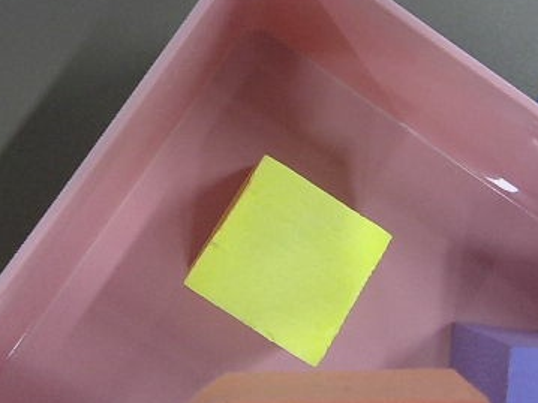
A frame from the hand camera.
Quick check: width of the yellow cube? -> ~63 mm
What distance separates the yellow cube from the camera? -> ~276 mm
